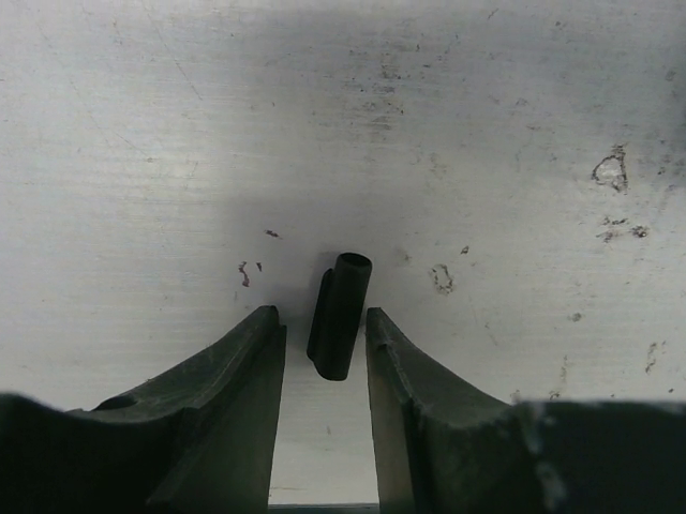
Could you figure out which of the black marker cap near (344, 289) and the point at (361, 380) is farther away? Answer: the point at (361, 380)
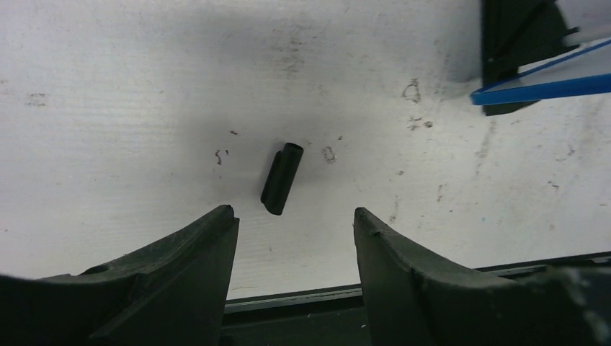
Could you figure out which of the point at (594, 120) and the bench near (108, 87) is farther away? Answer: the point at (594, 120)
